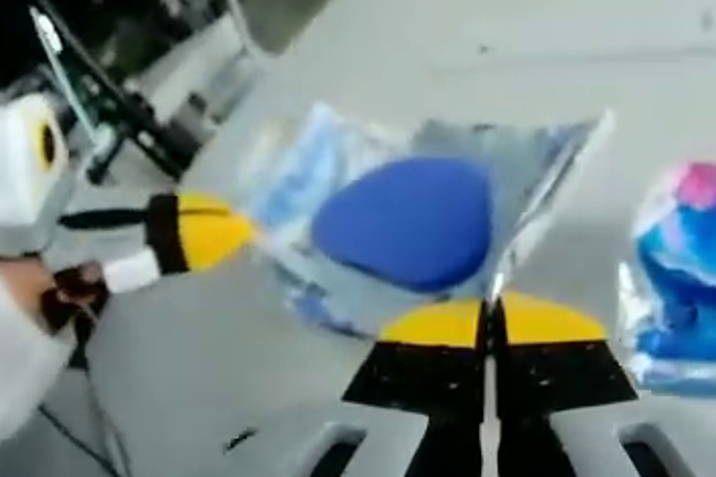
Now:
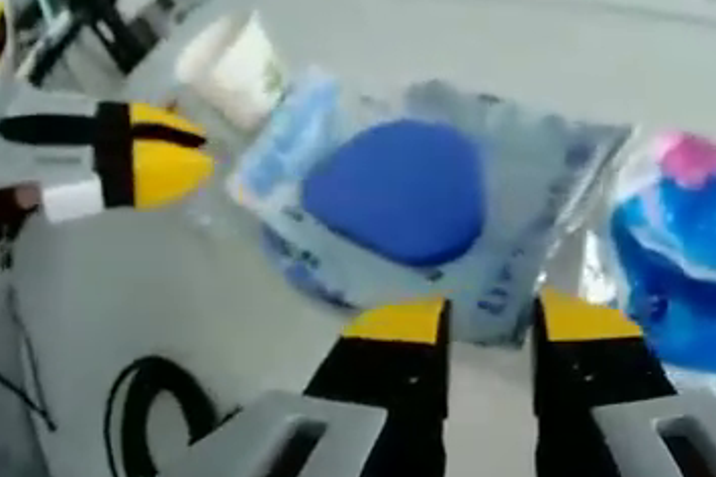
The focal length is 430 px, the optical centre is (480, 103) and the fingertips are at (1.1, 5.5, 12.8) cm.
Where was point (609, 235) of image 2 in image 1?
[638, 262]
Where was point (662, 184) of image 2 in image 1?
[678, 211]
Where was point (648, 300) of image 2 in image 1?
[683, 310]
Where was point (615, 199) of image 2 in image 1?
[638, 231]
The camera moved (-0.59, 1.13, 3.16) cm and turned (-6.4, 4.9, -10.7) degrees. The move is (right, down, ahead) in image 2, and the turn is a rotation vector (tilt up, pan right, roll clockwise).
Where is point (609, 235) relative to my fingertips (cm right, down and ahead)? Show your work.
Same point in image 1: (638, 262)
Lens distortion: too large to triangulate
Estimated depth ≈ 13.7 cm
Right of the camera ≈ 4.4 cm
Down from the camera ≈ 4.5 cm
Offset = (right, down, depth) − fingertips = (4.4, 4.5, 13.7) − (1.1, 5.5, 12.8) = (3.3, -1.0, 0.9) cm
Between the fingers? maybe
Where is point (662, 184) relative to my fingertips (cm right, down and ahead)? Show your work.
Same point in image 1: (678, 211)
Lens distortion: too large to triangulate
Estimated depth ≈ 15.9 cm
Right of the camera ≈ 7.3 cm
Down from the camera ≈ 3.3 cm
Offset = (right, down, depth) − fingertips = (7.3, 3.3, 15.9) − (1.1, 5.5, 12.8) = (6.2, -2.2, 3.1) cm
Between the fingers? no
